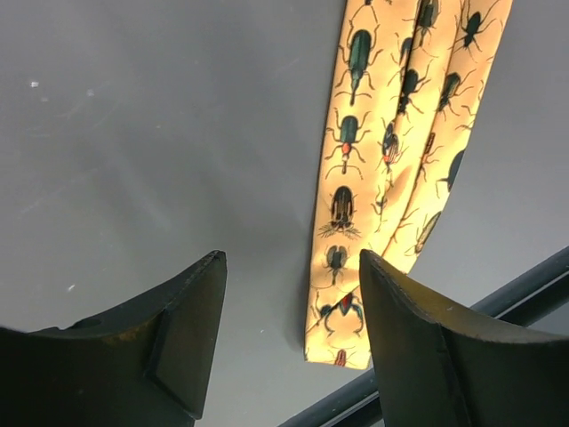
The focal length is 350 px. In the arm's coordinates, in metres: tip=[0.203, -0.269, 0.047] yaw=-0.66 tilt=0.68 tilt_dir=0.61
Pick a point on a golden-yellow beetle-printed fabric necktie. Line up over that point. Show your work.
Golden-yellow beetle-printed fabric necktie: at (413, 61)
Spot straight below the gripper: (276, 235)
Offset right in the image ≈ 0.069 m
Offset up in the image ≈ 0.088 m
Image right, in the arm's axes = (cos(yaw), sin(yaw)) = (cos(-0.66), sin(-0.66)) = (0.790, -0.613)
Image up, in the arm's axes = (-sin(yaw), cos(yaw)) = (0.613, 0.790)
Move = offset right × image right + offset up × image up = 0.069 × (0.790, -0.613) + 0.088 × (0.613, 0.790) = (0.108, 0.027) m
Goal = tip + move = (0.203, -0.269) + (0.108, 0.027) = (0.311, -0.242) m
Distance to move = √(0.108² + 0.027²) = 0.111 m
Lined up already (within 0.02 m)? 0.111 ≥ 0.02, so no
